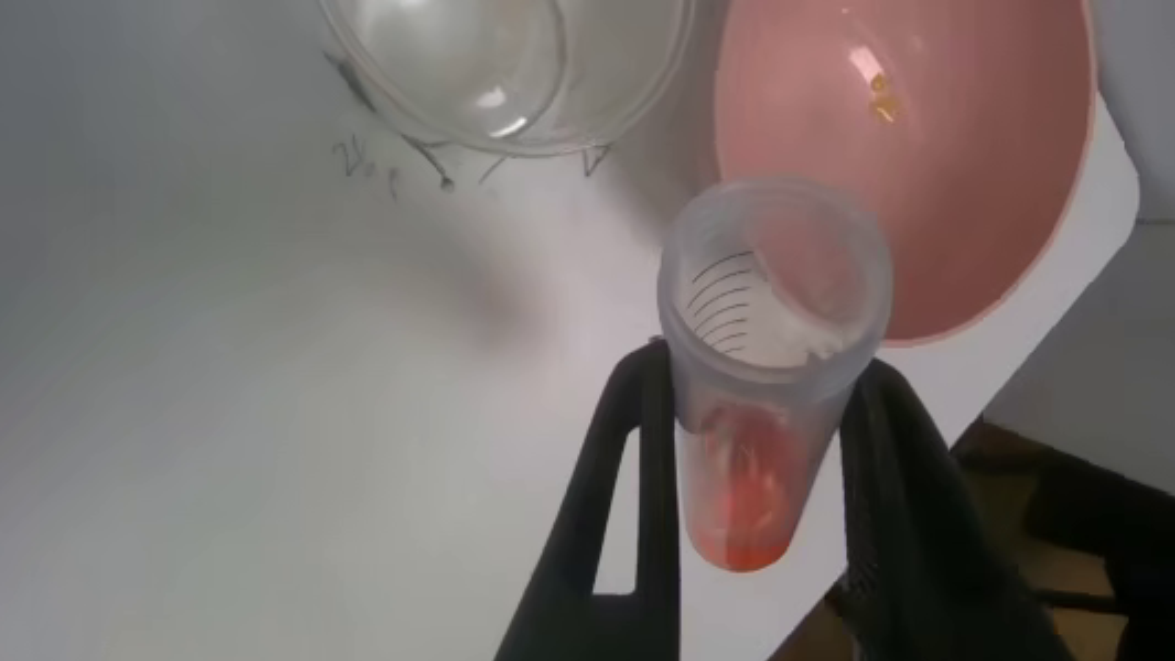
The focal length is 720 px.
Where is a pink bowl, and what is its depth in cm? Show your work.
Location: (904, 100)
Endpoints: (721, 170), (1079, 170)
Apparent span = 1079 - 721 = 358 px
True span ≈ 13.1 cm
Distance = focal length · true span / apparent span = 720 · 13.1 / 358 = 26.3 cm
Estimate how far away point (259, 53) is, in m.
0.216
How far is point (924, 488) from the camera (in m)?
0.092
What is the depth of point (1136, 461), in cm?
66.7
